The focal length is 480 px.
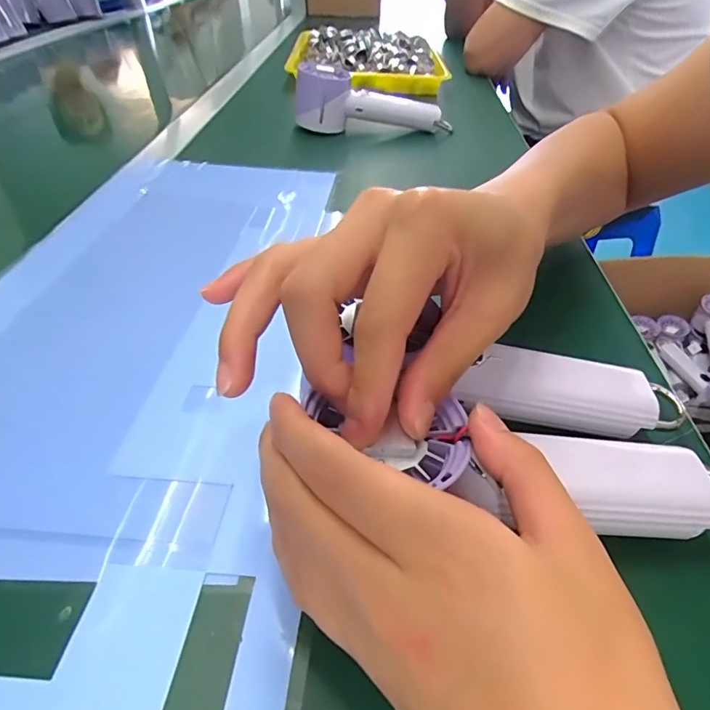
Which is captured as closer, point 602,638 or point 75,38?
point 602,638

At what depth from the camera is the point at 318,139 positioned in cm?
57.4

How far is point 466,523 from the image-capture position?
126 millimetres

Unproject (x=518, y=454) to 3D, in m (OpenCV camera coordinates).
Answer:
(0.054, 0.033, 0.155)

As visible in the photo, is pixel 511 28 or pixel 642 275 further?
pixel 642 275

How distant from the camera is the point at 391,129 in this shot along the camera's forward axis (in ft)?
1.973

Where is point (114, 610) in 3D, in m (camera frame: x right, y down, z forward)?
(-0.090, 0.096, 0.184)

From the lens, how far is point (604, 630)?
11.7 cm

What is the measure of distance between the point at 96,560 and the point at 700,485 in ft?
0.820

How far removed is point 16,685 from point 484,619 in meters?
0.163

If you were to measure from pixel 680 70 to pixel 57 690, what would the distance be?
0.452 metres

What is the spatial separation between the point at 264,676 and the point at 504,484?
10.7 cm

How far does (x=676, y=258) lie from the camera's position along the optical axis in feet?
3.128

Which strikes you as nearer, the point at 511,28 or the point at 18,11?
the point at 511,28

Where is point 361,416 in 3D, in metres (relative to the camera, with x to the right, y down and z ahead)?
(0.003, 0.021, 0.160)

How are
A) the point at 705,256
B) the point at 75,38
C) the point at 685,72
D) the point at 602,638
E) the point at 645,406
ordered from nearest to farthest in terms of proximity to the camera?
the point at 602,638
the point at 645,406
the point at 685,72
the point at 705,256
the point at 75,38

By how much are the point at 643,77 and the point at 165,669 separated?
3.502ft

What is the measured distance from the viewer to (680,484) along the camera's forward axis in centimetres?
19.1

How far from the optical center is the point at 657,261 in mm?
958

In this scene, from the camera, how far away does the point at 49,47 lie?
3.408 feet

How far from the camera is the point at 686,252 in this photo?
947mm

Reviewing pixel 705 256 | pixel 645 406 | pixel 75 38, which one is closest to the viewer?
pixel 645 406

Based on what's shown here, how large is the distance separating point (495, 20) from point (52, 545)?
3.111ft
